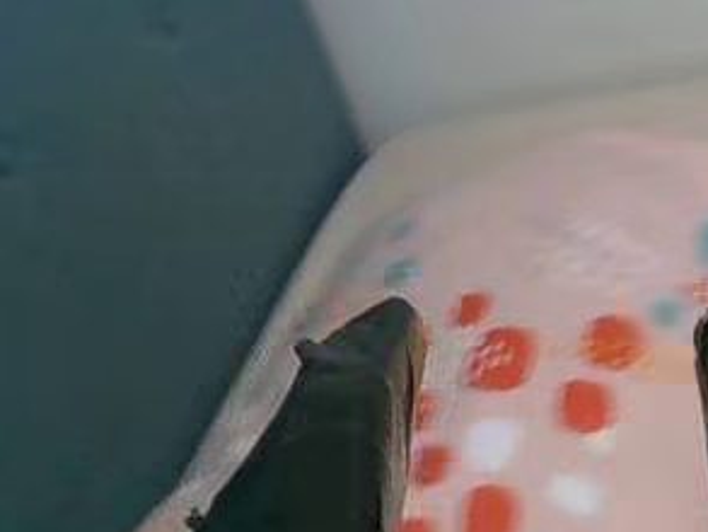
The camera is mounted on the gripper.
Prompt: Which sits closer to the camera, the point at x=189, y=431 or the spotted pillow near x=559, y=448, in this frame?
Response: spotted pillow near x=559, y=448

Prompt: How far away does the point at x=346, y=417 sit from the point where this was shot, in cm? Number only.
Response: 8.2

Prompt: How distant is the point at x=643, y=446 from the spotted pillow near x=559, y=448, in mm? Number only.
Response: 35

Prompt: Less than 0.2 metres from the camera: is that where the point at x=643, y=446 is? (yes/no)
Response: no

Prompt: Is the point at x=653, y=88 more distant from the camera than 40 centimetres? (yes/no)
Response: yes

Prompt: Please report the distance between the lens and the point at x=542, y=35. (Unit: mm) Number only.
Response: 907

